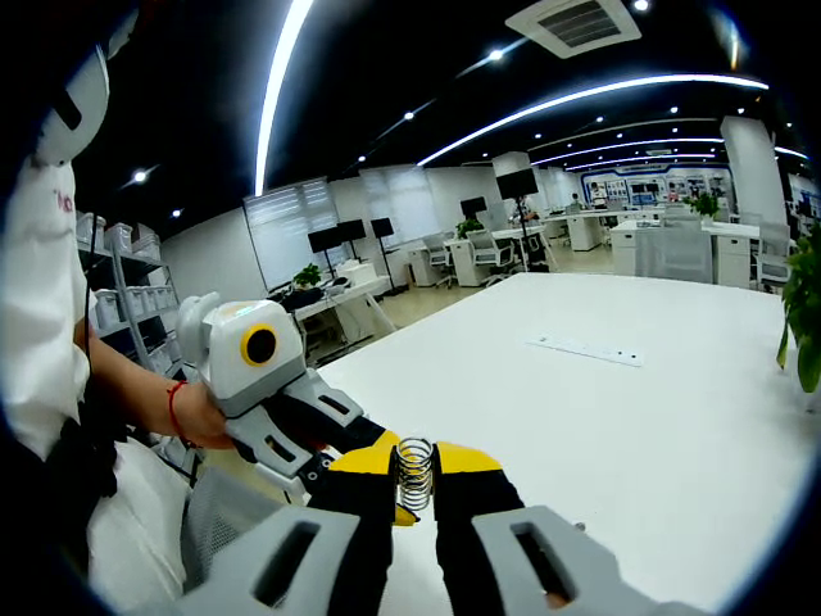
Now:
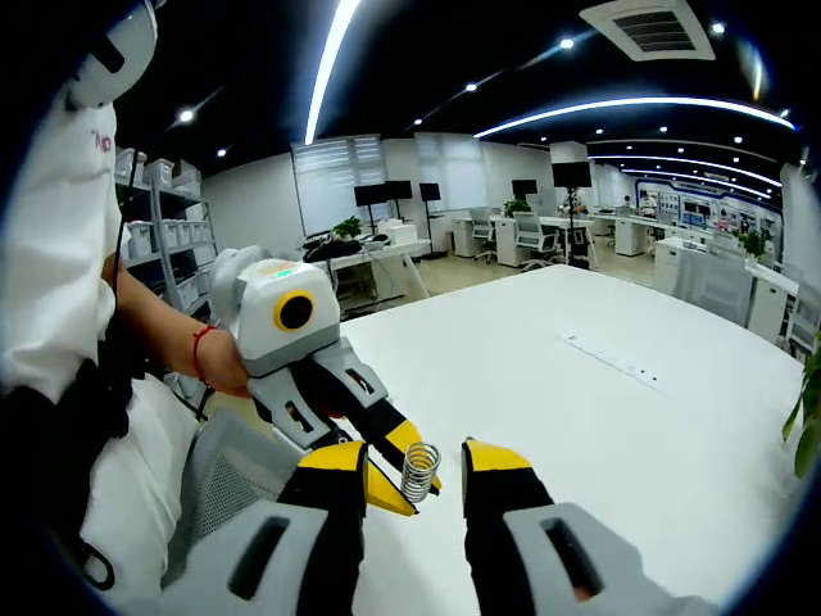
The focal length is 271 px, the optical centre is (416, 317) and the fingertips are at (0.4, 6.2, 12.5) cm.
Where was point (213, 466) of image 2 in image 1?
[211, 526]
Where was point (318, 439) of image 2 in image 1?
[302, 466]
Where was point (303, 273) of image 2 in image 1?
[262, 308]
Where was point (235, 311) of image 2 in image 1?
[204, 355]
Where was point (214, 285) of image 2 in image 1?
[182, 333]
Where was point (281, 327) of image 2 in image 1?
[250, 363]
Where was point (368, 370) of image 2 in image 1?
[340, 393]
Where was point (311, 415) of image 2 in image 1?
[291, 445]
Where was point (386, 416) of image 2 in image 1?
[366, 430]
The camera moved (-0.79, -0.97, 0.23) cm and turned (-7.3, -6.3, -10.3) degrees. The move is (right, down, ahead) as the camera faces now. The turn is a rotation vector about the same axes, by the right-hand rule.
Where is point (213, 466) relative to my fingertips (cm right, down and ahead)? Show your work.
Same point in image 1: (211, 526)
Lens distortion: too large to triangulate
Depth ≈ 20.5 cm
Right of the camera ≈ -22.8 cm
Down from the camera ≈ 16.8 cm
From the fingertips = (right, down, depth) - fingertips = (-22.8, 16.8, 20.5) - (0.4, 6.2, 12.5) = (-23.2, 10.6, 8.0) cm
Would closing now pinch that exact spot? no
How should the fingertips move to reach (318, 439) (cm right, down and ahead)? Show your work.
Same point in image 1: (302, 466)
Lens distortion: too large to triangulate
Depth ≈ 13.9 cm
Right of the camera ≈ -5.7 cm
Down from the camera ≈ 7.1 cm
From the fingertips = (right, down, depth) - fingertips = (-5.7, 7.1, 13.9) - (0.4, 6.2, 12.5) = (-6.1, 0.9, 1.4) cm
Would closing now pinch that exact spot? no
